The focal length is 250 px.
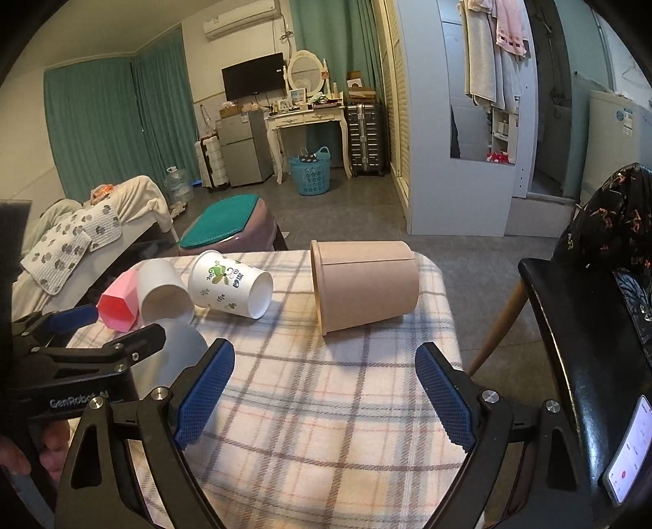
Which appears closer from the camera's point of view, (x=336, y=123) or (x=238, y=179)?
(x=336, y=123)

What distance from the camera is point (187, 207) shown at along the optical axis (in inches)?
94.38

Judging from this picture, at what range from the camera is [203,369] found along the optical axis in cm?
8.4

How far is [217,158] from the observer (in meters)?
2.39

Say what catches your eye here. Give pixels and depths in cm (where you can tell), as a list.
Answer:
- black chair (591, 345)
- brown cup (366, 285): 20.3 cm
- phone (628, 448)
- grey cup (179, 350): 18.0 cm

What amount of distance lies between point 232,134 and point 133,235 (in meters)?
1.56

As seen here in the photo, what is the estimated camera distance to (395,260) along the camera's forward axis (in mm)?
210

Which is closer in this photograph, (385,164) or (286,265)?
(286,265)

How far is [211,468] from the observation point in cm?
14.2

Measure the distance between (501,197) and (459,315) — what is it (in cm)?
76.4

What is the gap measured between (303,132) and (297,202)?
961 millimetres

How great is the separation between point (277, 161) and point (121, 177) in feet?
7.24

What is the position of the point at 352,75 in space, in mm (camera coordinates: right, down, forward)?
(267, -2011, 1949)

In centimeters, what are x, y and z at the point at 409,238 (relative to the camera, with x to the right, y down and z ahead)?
(46.9, -19.9, 135.2)

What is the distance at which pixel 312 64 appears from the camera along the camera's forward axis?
188.9 centimetres

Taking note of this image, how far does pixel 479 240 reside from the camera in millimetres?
1253

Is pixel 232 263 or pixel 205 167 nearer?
pixel 232 263

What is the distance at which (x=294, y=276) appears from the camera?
330 mm
